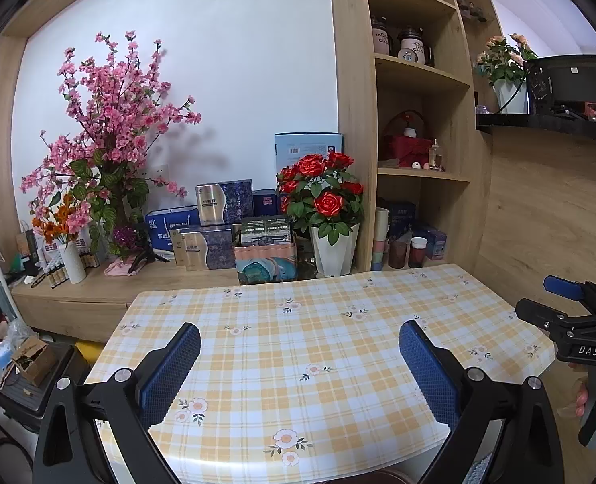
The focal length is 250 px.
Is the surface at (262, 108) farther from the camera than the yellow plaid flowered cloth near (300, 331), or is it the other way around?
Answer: the surface at (262, 108)
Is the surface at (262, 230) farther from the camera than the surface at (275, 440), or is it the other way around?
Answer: the surface at (262, 230)
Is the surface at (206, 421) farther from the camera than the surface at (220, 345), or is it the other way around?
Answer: the surface at (220, 345)
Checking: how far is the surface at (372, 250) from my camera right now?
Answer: 0.840 m
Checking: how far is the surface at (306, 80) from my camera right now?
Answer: 0.900 m
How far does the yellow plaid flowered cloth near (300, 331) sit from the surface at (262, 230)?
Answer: 0.435 m
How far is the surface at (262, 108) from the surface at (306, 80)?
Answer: 0.227 m
